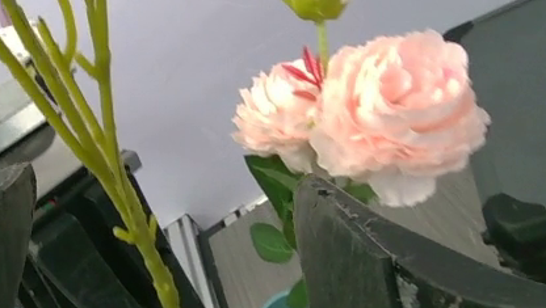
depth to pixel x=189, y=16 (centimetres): 77.9
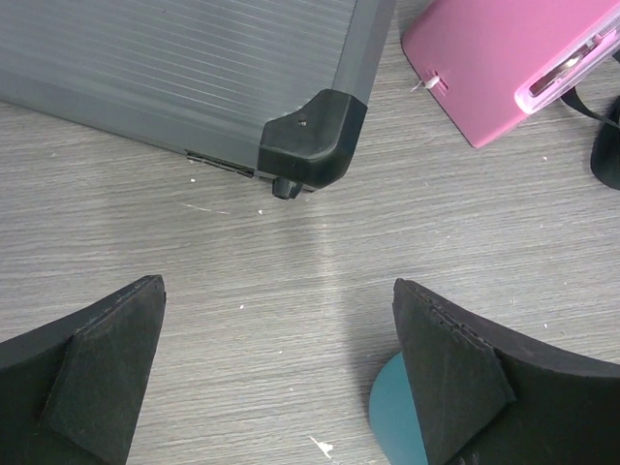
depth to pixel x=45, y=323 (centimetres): 30.3
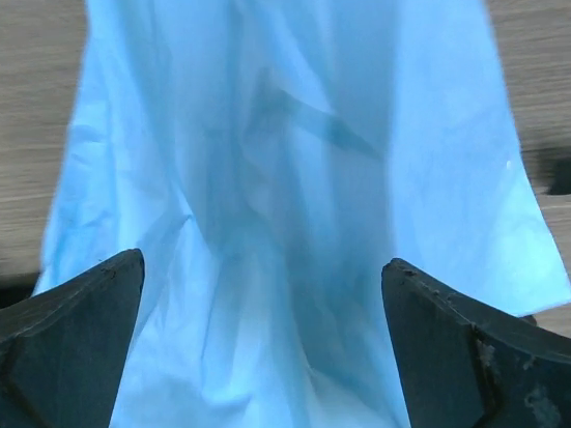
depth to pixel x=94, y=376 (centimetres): 10.9
